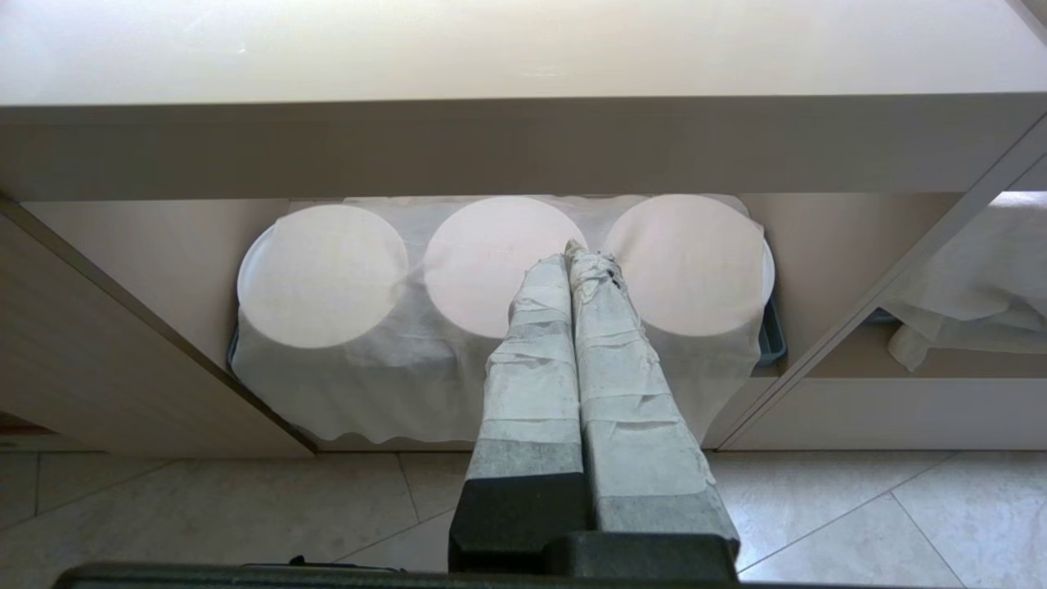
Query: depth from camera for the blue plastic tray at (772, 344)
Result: Around 71.6 cm.
